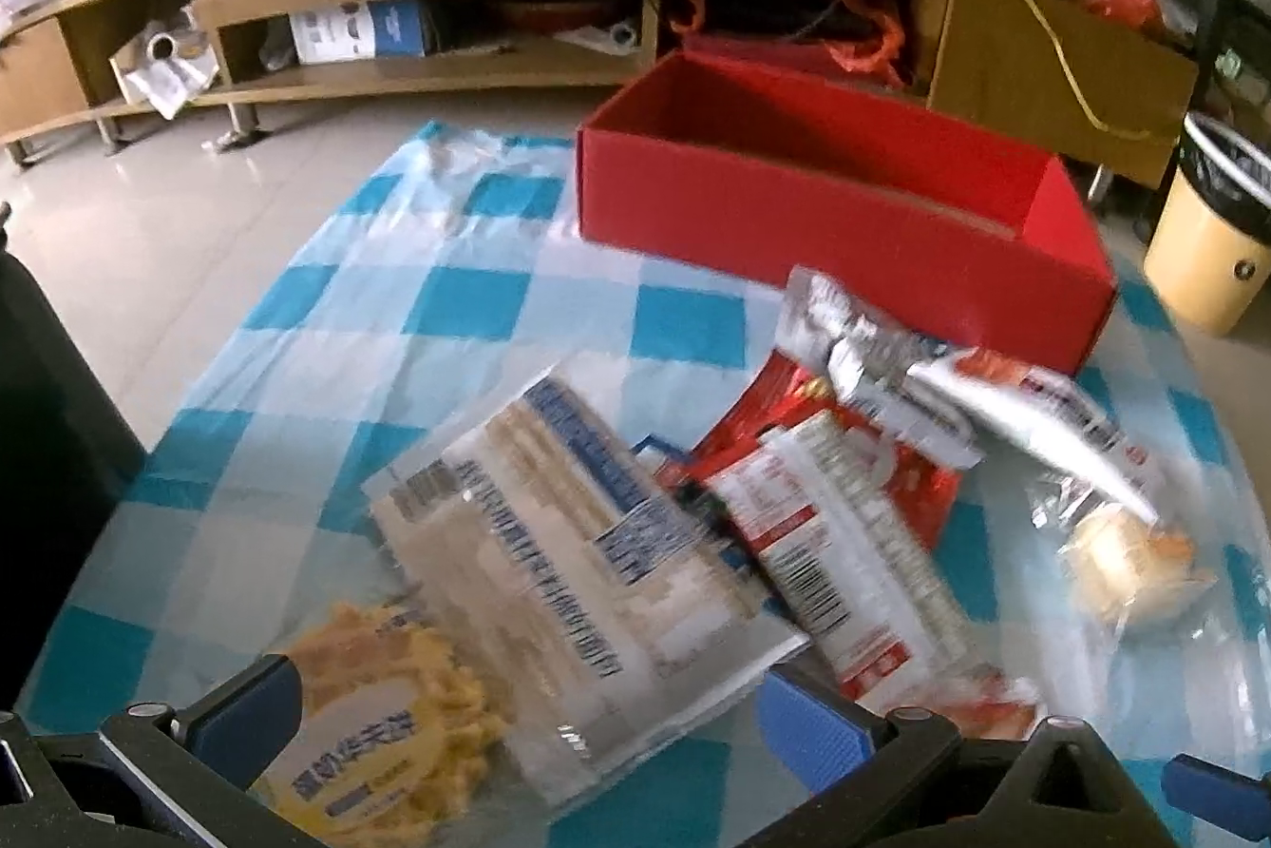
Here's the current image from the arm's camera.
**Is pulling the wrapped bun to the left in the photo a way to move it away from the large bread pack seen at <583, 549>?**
no

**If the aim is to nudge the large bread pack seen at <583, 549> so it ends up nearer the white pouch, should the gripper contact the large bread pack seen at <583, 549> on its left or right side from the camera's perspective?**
left

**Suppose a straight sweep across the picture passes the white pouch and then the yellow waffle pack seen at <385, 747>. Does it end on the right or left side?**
left

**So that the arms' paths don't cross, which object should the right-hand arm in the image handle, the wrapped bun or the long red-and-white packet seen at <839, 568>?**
the wrapped bun

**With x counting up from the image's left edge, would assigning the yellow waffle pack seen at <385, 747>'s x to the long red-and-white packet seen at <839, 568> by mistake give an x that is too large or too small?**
too small

